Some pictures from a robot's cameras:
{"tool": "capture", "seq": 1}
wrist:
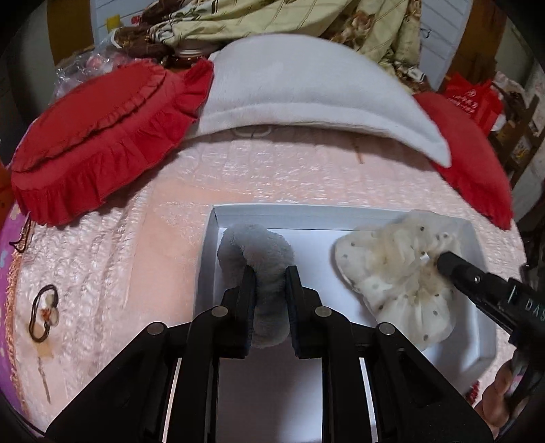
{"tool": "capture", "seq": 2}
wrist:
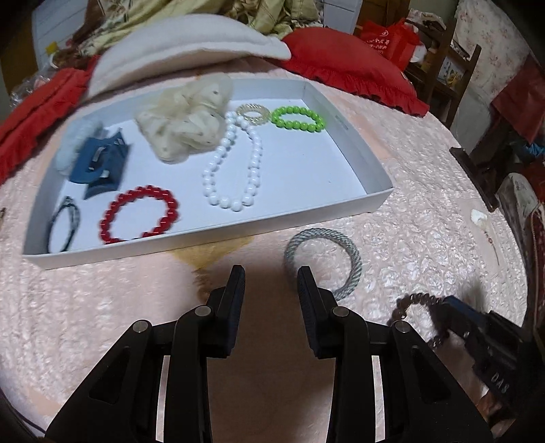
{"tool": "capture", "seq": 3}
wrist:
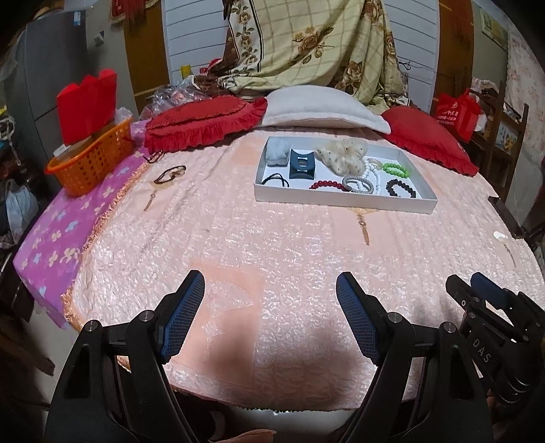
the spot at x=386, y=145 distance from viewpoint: 50.1 centimetres
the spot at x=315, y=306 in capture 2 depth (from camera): 8.1 centimetres
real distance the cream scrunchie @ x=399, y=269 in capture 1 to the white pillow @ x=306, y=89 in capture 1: 20.8 centimetres
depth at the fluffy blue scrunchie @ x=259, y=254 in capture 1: 11.3 centimetres
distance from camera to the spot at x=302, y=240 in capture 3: 28.1 centimetres
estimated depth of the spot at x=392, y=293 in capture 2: 14.1 centimetres
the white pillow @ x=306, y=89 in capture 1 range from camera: 20.2 centimetres
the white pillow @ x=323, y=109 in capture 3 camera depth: 51.1 centimetres
